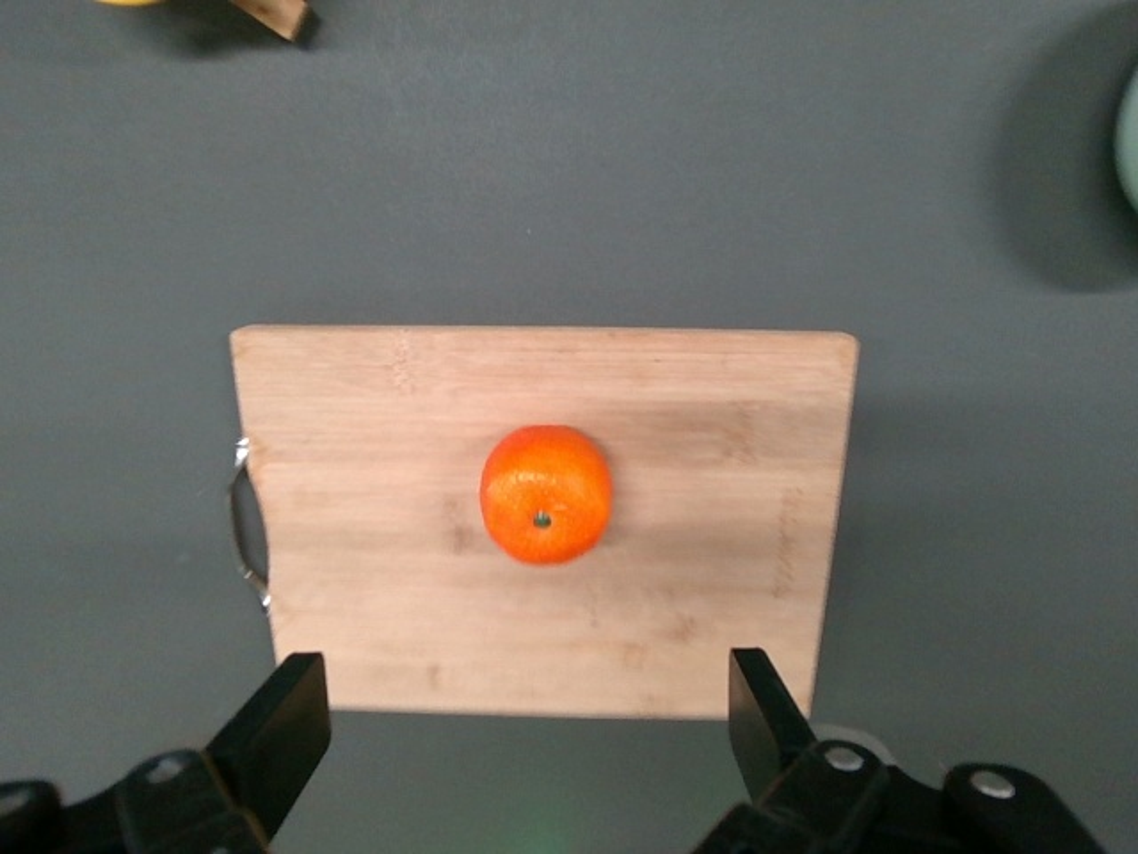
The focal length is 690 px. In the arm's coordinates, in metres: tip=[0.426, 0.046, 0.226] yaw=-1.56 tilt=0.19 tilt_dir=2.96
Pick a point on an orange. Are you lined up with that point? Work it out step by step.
Orange: at (546, 481)
Spot straight below the gripper: (565, 467)
Offset right in the picture ≈ -0.009 m
Offset up in the picture ≈ -0.005 m
Picture right, in the arm's axes = (cos(yaw), sin(yaw)) = (cos(-1.56), sin(-1.56)) = (0.011, -1.000)
Picture up, in the arm's axes = (-sin(yaw), cos(yaw)) = (1.000, 0.011)
Move = offset right * picture right + offset up * picture up = -0.009 * (0.011, -1.000) + (-0.005) * (1.000, 0.011) = (-0.005, 0.009) m
New position = tip + move = (0.426, 0.046) + (-0.005, 0.009) = (0.421, 0.055) m
Distance to move = sqrt((-0.005)^2 + 0.009^2) = 0.010 m
Lined up (within 0.02 m)? 0.010 < 0.02, so yes
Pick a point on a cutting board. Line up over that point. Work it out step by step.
Cutting board: at (374, 426)
Spot straight below the gripper: (565, 467)
Offset right in the picture ≈ -0.108 m
Offset up in the picture ≈ 0.008 m
Picture right, in the arm's axes = (cos(yaw), sin(yaw)) = (cos(-1.56), sin(-1.56)) = (0.011, -1.000)
Picture up, in the arm's axes = (-sin(yaw), cos(yaw)) = (1.000, 0.011)
Move = offset right * picture right + offset up * picture up = -0.108 * (0.011, -1.000) + 0.008 * (1.000, 0.011) = (0.007, 0.108) m
New position = tip + move = (0.426, 0.046) + (0.007, 0.108) = (0.433, 0.154) m
Distance to move = sqrt(0.007^2 + 0.108^2) = 0.108 m
Lined up before moving (within 0.02 m)? 0.108 >= 0.02, so no
